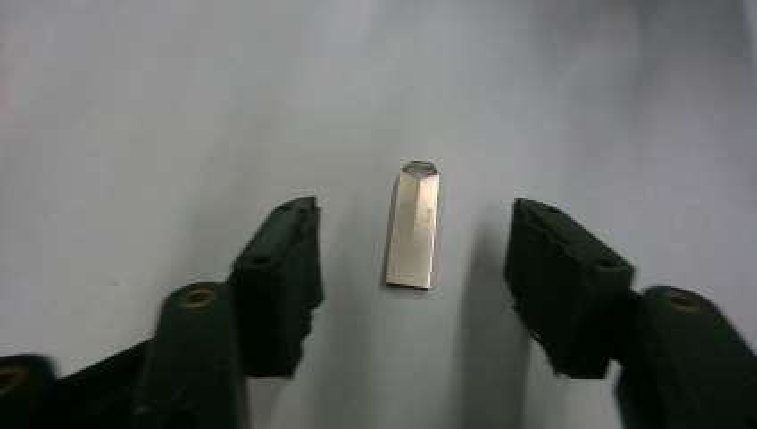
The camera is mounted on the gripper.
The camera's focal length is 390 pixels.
The small silver USB stick near (411, 229) appears at a camera distance of 11 cm.
